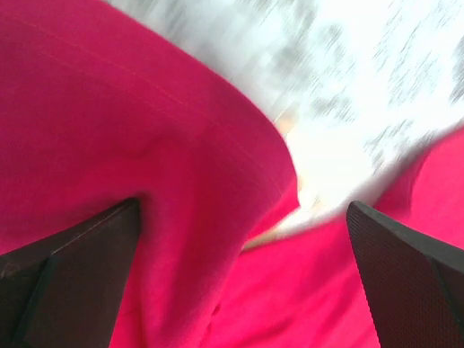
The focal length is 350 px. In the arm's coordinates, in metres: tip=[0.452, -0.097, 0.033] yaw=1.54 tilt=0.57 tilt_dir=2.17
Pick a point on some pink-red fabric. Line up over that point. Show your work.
Pink-red fabric: pixel (91, 114)
Going straight down, the gripper lands at: (235, 200)
Error right in the picture ~ -0.048 m
Error up in the picture ~ 0.045 m
Picture right, in the arm's axes = (cos(yaw), sin(yaw)) = (cos(1.54), sin(1.54)) = (0.031, 1.000)
Picture up, in the arm's axes = (-sin(yaw), cos(yaw)) = (-1.000, 0.031)
Move = error right * picture right + error up * picture up = -0.048 * (0.031, 1.000) + 0.045 * (-1.000, 0.031) = (-0.046, -0.047) m
Goal = tip + move = (0.452, -0.097) + (-0.046, -0.047) = (0.406, -0.144) m
Length of the move = sqrt((-0.046)**2 + (-0.047)**2) = 0.066 m
Lined up already (within 0.02 m)? 0.066 >= 0.02, so no
